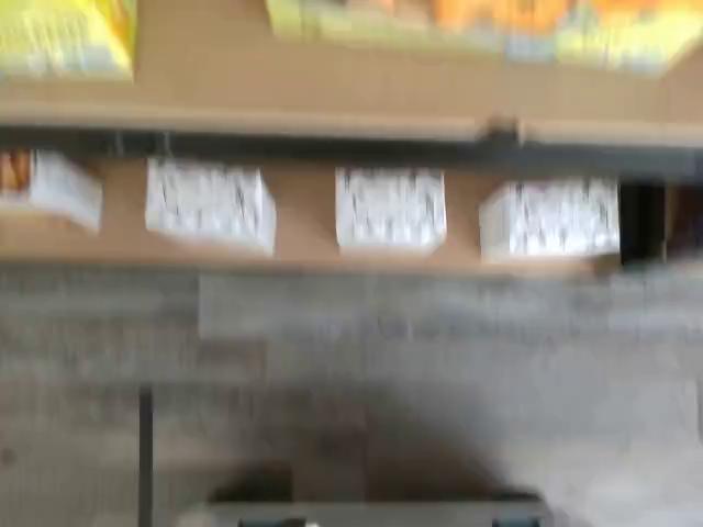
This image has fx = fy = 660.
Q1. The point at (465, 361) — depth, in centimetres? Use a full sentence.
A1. The camera sees the point at (465, 361) at a depth of 96.7 centimetres.

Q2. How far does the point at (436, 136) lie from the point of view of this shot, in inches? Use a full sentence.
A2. Measured from the camera, the point at (436, 136) is 10.8 inches away.

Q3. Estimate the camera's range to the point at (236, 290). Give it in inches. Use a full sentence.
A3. The depth of the point at (236, 290) is 38.4 inches.

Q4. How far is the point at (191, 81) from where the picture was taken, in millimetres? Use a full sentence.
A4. From the viewpoint of this photo, the point at (191, 81) is 261 millimetres away.

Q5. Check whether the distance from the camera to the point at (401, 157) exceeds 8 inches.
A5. Yes

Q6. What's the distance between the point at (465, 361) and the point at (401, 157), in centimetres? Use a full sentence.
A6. Measured point to point, the point at (465, 361) and the point at (401, 157) are 70.3 centimetres apart.

